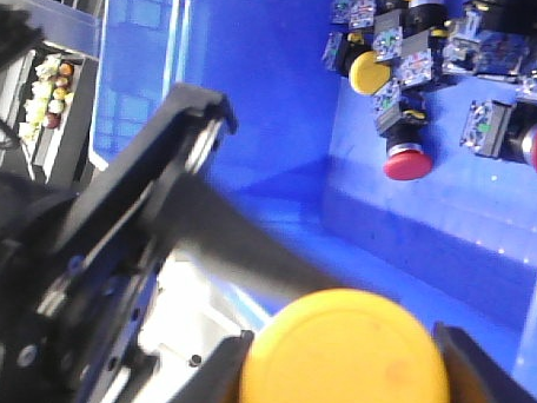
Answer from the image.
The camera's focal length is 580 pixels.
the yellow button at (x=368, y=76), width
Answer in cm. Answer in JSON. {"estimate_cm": 3.2}
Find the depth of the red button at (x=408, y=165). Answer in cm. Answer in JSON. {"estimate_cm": 44.3}
